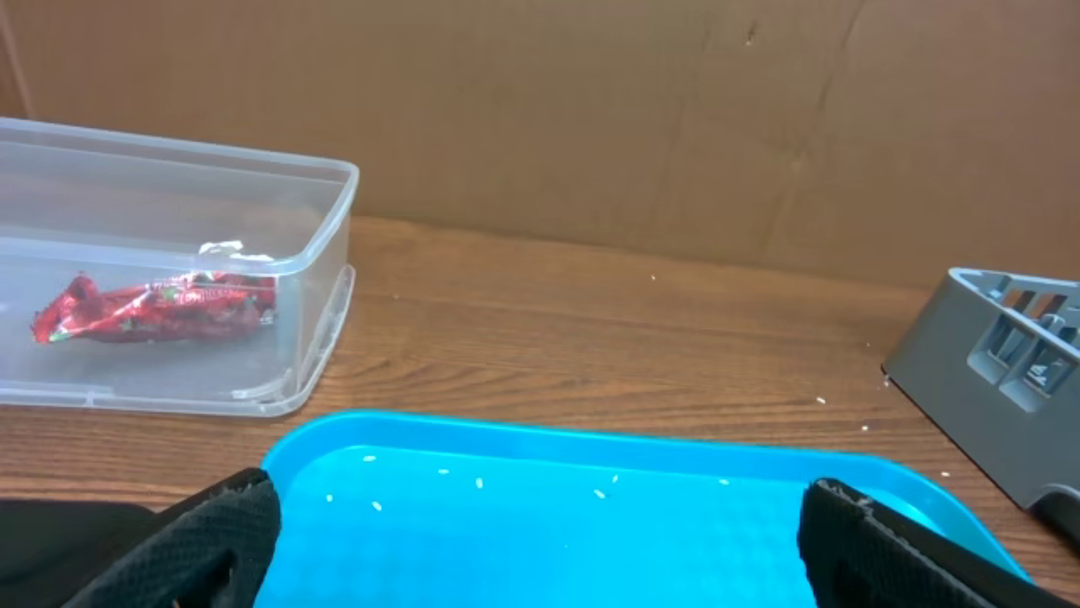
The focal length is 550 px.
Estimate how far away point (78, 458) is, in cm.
27.9
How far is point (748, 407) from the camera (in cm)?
41.4
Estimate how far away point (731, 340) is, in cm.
50.0
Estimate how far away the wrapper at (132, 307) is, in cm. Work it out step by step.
True size ≈ 13.0 cm
Endpoints: (40, 310), (275, 303)
Size in the image = √((275 - 40)² + (310 - 303)²) = 235 px
Distance from the camera = focal length × true size / size in the image = 550 × 13.0 / 235 = 30.4 cm
